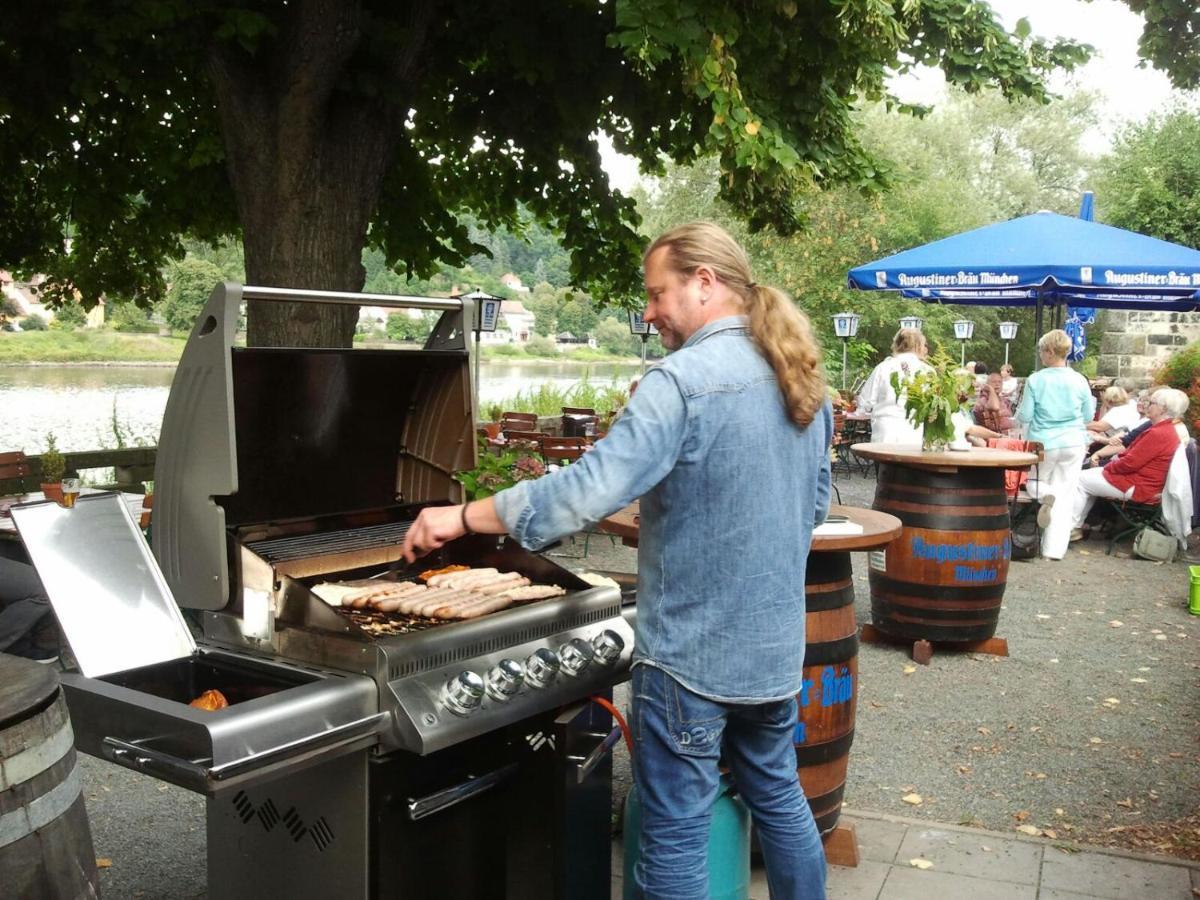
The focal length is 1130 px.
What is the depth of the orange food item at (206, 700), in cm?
252.1
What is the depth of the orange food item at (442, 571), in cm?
313.4
